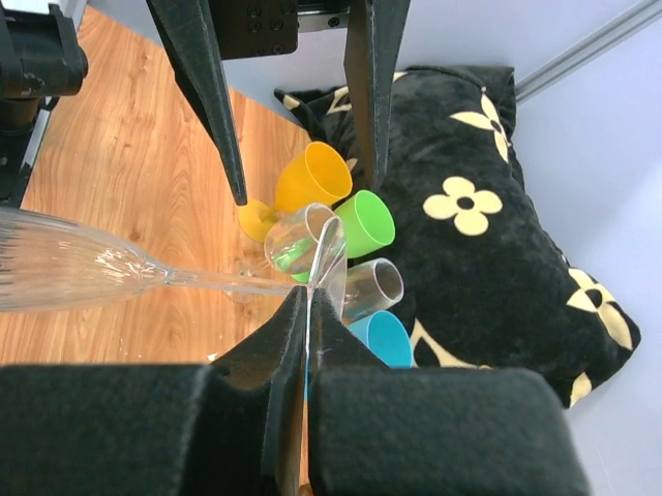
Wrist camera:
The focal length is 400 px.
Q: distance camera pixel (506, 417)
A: 3.2 cm
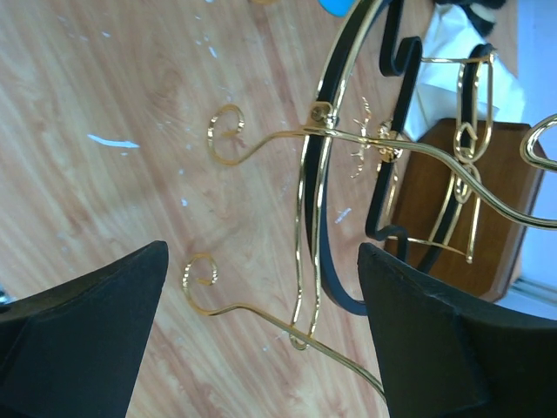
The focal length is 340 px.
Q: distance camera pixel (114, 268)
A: 10.8 cm
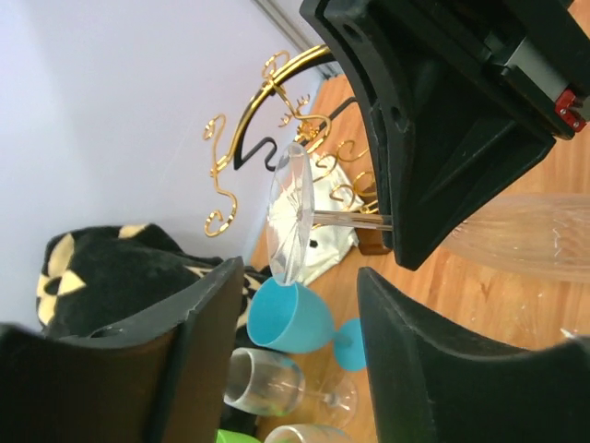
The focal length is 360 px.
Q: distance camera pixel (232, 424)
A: 47.4 cm
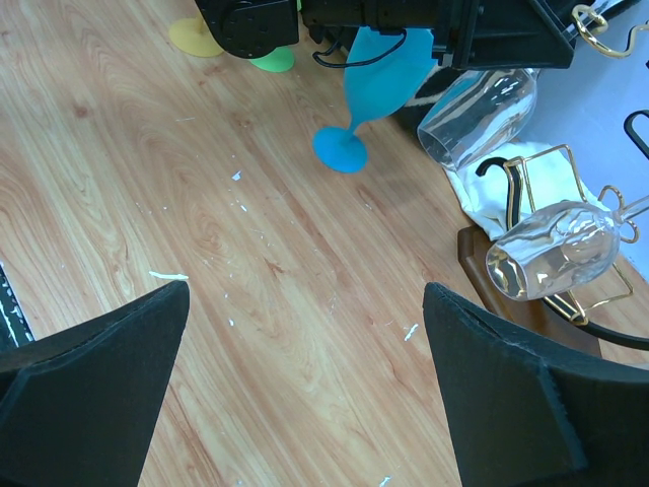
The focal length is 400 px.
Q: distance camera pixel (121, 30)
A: 48.5 cm
